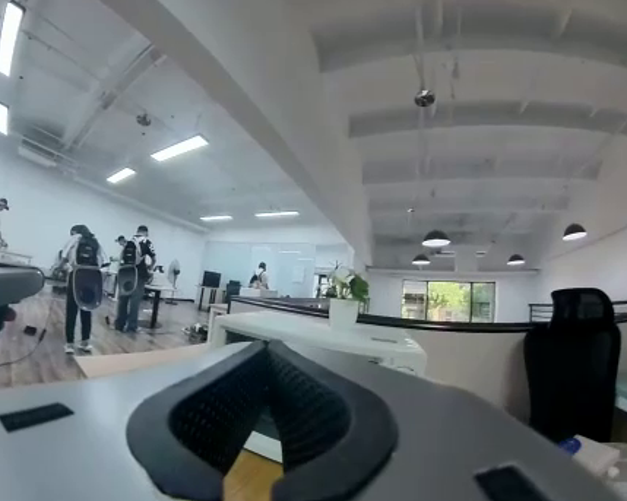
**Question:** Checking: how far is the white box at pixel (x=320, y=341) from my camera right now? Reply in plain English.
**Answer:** The white box at pixel (x=320, y=341) has a depth from the camera of 38.7 centimeters.

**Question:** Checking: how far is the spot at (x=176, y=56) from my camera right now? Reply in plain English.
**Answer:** The spot at (x=176, y=56) has a depth from the camera of 73.6 centimeters.

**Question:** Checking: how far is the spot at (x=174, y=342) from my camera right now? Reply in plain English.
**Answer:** The spot at (x=174, y=342) has a depth from the camera of 277.4 centimeters.

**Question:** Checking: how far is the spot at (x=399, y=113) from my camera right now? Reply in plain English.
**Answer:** The spot at (x=399, y=113) has a depth from the camera of 298.5 centimeters.

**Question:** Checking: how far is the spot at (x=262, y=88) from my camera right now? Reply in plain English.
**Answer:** The spot at (x=262, y=88) has a depth from the camera of 119.6 centimeters.

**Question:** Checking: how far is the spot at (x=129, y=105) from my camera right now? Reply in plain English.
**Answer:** The spot at (x=129, y=105) has a depth from the camera of 242.1 centimeters.

